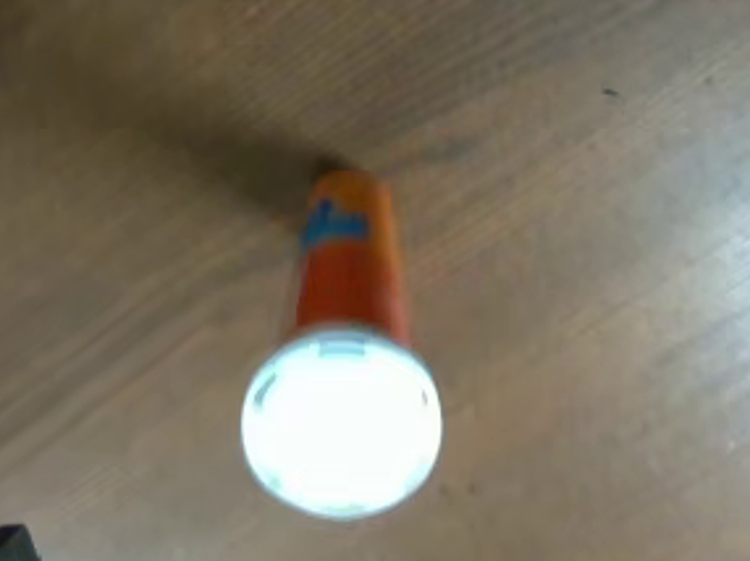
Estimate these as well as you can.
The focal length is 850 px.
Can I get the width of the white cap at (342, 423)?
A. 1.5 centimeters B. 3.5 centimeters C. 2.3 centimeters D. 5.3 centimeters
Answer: B
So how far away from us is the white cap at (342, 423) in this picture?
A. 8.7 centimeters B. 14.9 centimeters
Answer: B
